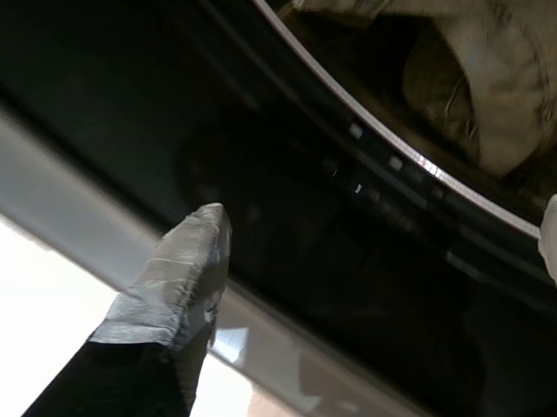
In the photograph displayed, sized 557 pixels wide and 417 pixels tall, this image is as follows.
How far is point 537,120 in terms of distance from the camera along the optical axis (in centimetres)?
22.1

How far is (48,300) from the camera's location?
1.765 ft

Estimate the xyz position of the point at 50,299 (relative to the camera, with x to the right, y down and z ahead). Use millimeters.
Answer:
(-235, 96, 538)

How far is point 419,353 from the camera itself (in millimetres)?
167

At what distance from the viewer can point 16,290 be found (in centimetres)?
53.8

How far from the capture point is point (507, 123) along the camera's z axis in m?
0.223

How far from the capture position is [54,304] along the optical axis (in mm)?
537

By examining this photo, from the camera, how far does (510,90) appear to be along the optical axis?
20.8cm

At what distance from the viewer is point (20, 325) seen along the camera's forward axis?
0.530 m

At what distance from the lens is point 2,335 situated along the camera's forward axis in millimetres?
527

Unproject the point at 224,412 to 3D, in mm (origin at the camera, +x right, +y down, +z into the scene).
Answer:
(-57, 222, 527)
